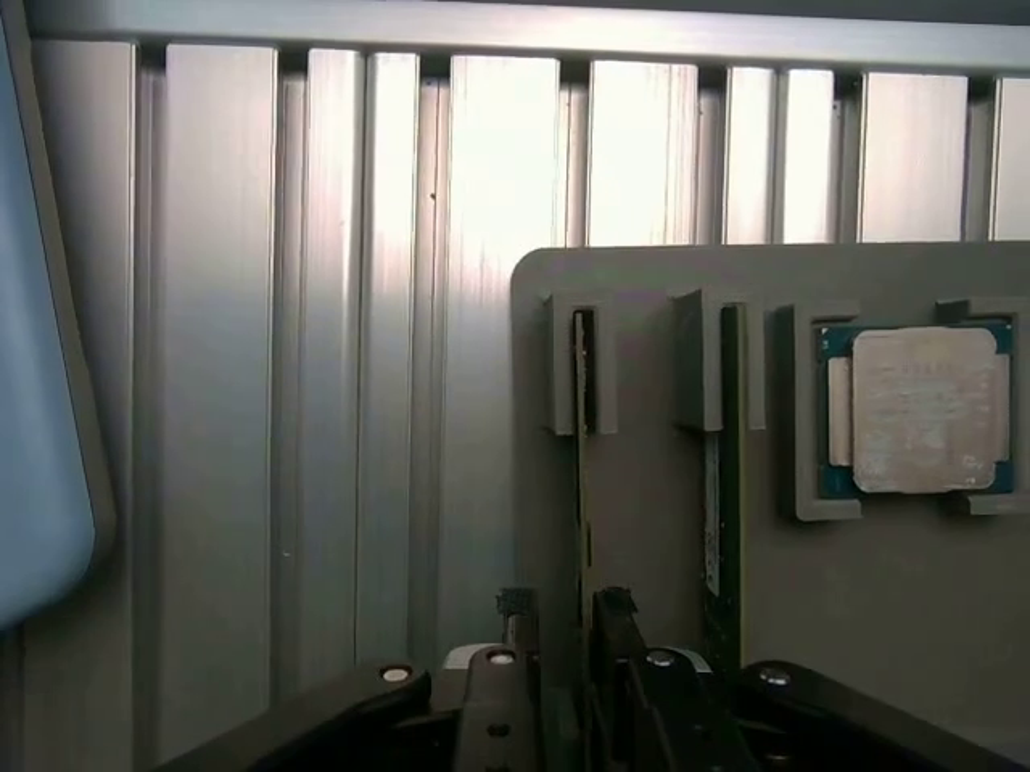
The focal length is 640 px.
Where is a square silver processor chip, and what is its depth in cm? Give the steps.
Pixel: (927, 386)
Endpoints: (929, 328), (929, 492)
Size in the image = 492 − 328 = 164 px
True size ≈ 4.3 cm
Depth = focal length × true size ÷ size in the image = 640 × 4.3 ÷ 164 = 16.8 cm
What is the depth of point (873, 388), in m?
0.163
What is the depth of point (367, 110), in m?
0.180
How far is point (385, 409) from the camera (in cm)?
18.1
